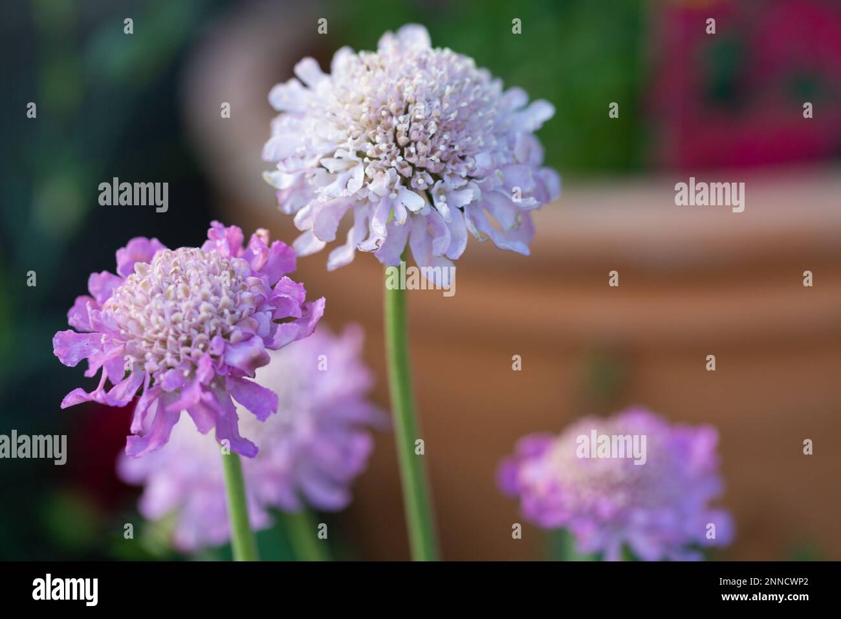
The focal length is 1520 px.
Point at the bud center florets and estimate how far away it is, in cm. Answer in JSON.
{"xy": [181, 305], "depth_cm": 23.9}
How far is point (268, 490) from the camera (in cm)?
32.0
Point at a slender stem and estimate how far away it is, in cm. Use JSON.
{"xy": [409, 432], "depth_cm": 25.4}
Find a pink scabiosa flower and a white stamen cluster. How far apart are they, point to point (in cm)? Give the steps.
Pink scabiosa flower: pixel (407, 154), depth ≈ 25.2 cm
White stamen cluster: pixel (415, 114), depth ≈ 25.4 cm
Difference in the image plane ≈ 0.7 cm
Depth difference = 25.4 - 25.2 = 0.2 cm
Straight-line distance = sqrt(difference in the image plane^2 + depth difference^2) = sqrt(0.7^2 + 0.2^2) = 0.7 cm
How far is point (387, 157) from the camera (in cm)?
25.2
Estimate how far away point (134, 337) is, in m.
0.24
